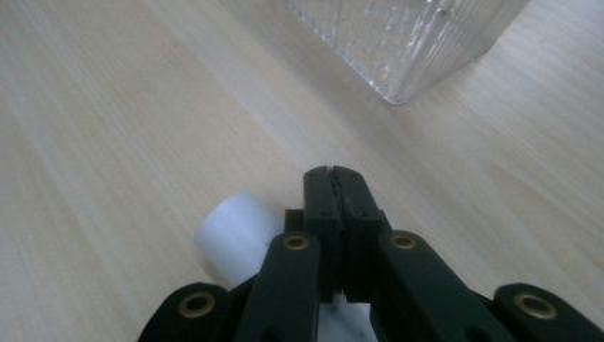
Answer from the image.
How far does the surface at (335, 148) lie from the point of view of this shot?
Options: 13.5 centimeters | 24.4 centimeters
13.5 centimeters
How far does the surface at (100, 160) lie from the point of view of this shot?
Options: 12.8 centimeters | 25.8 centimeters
12.8 centimeters
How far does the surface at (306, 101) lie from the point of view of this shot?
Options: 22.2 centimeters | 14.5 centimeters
14.5 centimeters
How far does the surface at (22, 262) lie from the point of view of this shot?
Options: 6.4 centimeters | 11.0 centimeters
11.0 centimeters
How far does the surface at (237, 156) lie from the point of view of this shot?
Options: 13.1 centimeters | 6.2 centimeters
13.1 centimeters
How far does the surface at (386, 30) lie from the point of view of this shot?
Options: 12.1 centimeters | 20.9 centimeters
12.1 centimeters
